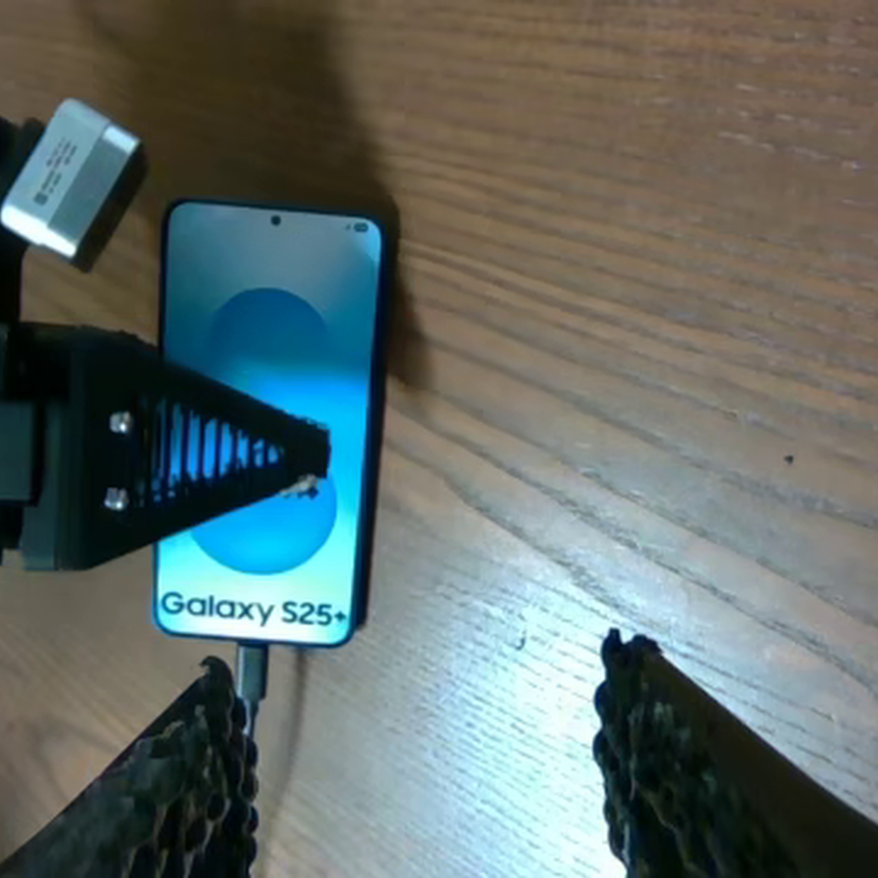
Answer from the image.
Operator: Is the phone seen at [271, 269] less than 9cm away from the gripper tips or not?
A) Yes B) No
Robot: B
